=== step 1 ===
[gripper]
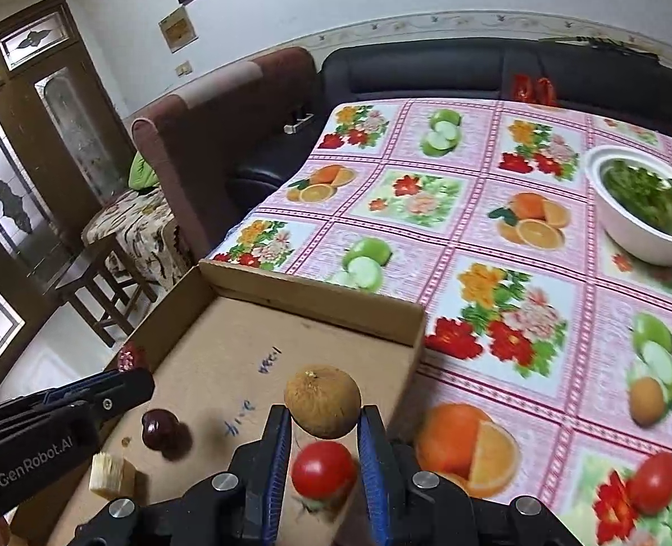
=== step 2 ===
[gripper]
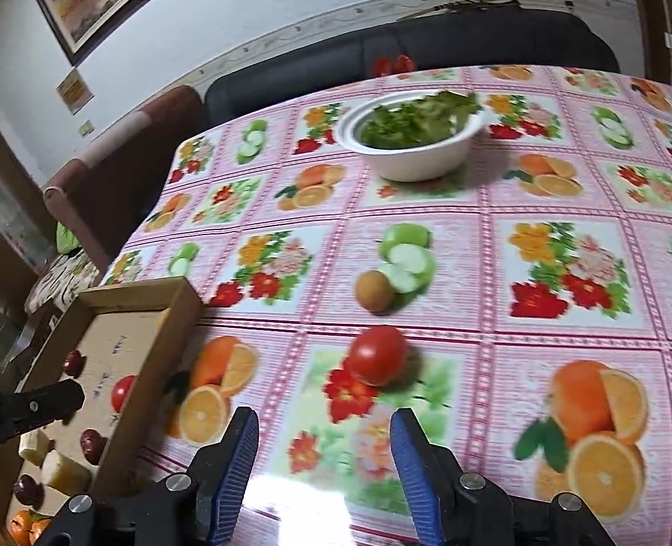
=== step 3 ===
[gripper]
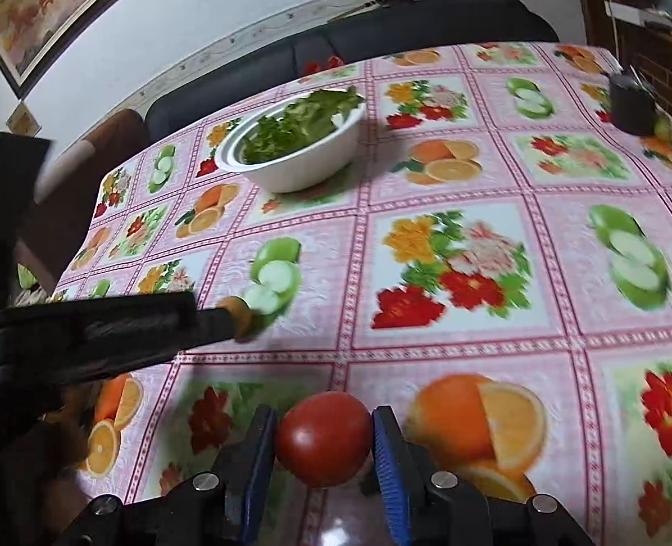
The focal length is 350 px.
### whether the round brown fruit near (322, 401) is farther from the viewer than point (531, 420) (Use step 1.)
No

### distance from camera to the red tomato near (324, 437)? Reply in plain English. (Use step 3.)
Roughly 9.9 centimeters.

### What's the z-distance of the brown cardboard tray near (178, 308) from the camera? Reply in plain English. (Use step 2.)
Somewhere near 25.4 centimeters.

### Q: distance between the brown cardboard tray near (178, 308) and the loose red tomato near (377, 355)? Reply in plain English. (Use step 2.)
Around 16.8 centimeters, point to point.

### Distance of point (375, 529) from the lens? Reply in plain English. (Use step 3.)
Point (375, 529) sits about 11.3 centimeters away.

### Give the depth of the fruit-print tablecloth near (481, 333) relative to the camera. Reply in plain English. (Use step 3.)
Depth: 16.2 centimeters.

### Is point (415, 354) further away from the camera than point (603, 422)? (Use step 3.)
Yes

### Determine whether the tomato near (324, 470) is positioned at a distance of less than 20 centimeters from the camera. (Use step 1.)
Yes

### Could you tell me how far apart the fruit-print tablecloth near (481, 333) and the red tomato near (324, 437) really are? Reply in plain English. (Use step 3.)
Just about 10.2 centimeters.

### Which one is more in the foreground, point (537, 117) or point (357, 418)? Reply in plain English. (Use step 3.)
That would be point (357, 418).

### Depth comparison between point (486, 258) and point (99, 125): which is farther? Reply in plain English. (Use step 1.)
I'd go with point (99, 125).

